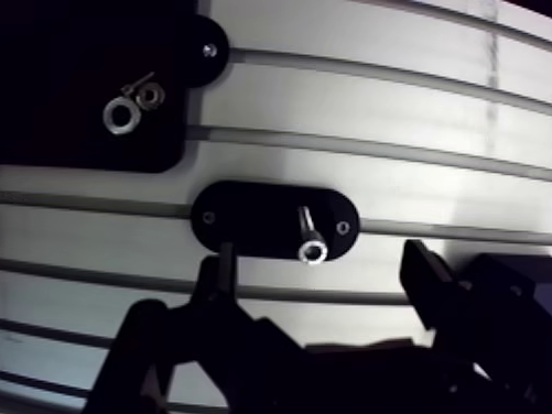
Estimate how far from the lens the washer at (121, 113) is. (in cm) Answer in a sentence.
Along the camera's viewing axis, the washer at (121, 113) is 24.2 cm out.
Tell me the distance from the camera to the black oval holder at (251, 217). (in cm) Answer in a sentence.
The black oval holder at (251, 217) sits 25.2 cm from the camera.
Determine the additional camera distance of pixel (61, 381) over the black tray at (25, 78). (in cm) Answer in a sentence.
The depth of pixel (61, 381) minus the depth of the black tray at (25, 78) comes out to 4.4 cm.
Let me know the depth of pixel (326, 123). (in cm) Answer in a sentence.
Looking through the camera, pixel (326, 123) is about 25.9 cm away.
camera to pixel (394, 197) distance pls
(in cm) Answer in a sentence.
Pixel (394, 197) appears at a camera distance of 27.1 cm.
